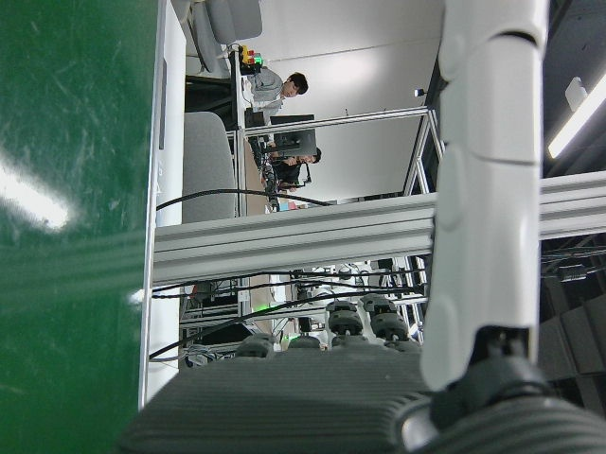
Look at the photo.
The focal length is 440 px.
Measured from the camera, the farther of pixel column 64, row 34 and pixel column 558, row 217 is pixel column 558, row 217.
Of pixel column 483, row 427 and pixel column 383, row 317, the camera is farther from pixel column 383, row 317.
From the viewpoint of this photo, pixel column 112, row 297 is 10.7 inches away.
